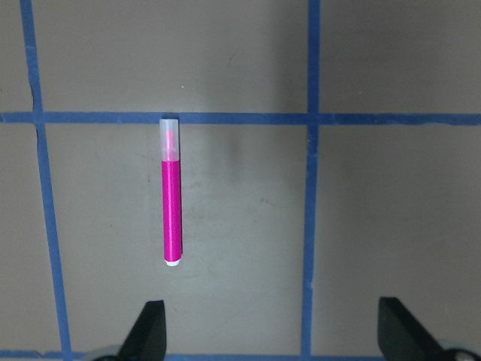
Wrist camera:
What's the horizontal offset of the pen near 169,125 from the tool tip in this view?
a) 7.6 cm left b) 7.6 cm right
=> a
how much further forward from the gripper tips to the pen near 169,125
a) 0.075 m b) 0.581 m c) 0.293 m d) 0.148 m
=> d
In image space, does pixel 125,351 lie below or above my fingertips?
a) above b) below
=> b
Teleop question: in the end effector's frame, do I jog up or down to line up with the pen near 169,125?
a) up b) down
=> a
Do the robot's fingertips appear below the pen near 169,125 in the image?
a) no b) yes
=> b
